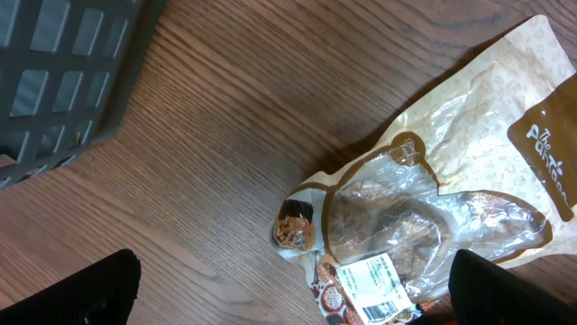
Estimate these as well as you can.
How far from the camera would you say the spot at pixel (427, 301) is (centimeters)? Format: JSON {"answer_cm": 21.1}
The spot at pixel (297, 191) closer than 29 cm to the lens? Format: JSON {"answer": true}
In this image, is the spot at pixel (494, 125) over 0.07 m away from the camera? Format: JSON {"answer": true}
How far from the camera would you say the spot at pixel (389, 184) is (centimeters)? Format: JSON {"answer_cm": 19.8}
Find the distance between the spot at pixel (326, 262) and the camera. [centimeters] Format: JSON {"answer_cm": 21.5}
